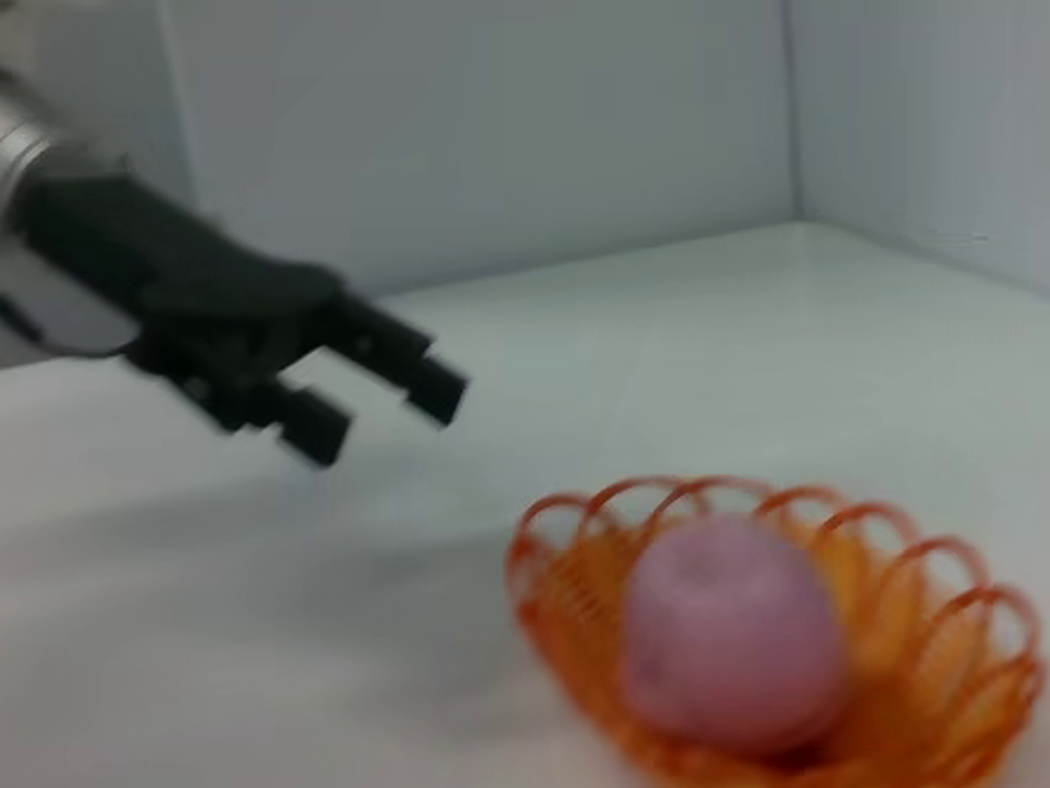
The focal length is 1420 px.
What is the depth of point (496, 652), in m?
0.46
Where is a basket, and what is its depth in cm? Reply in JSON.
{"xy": [933, 737], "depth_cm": 37.0}
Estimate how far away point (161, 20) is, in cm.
82.1
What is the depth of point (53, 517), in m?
0.60
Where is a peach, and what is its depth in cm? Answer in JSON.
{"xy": [732, 635], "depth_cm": 35.5}
